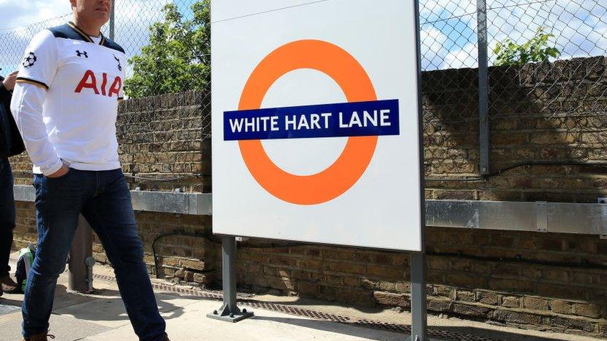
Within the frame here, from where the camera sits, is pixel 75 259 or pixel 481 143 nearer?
pixel 481 143

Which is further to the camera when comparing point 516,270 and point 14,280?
point 14,280

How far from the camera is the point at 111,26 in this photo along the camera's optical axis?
5453 mm

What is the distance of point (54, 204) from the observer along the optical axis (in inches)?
110

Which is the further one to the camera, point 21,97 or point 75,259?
point 75,259

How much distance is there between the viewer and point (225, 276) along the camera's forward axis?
12.7ft

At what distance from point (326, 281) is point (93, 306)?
1.73 m

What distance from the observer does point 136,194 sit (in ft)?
16.2

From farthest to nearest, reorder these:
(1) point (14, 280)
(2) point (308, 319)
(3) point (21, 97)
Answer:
1. (1) point (14, 280)
2. (2) point (308, 319)
3. (3) point (21, 97)

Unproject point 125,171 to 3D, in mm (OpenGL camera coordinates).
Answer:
(-1679, -7, -5318)

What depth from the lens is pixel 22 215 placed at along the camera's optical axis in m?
6.38

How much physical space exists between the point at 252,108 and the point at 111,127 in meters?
0.97

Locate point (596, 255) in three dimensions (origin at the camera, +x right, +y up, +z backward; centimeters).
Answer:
(171, -50, -333)

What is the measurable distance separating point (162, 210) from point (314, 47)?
84.4 inches

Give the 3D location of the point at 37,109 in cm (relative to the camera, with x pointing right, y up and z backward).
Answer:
(-126, 29, -267)

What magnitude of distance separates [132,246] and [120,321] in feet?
3.75

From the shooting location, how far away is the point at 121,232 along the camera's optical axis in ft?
9.60

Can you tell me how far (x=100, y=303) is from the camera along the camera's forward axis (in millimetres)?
4253

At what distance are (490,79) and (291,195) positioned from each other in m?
1.46

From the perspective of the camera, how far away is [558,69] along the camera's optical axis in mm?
3419

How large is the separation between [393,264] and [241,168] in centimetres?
125

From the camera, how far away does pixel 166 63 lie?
7.88 m

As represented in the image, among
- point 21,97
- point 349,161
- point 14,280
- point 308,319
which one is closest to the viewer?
point 21,97
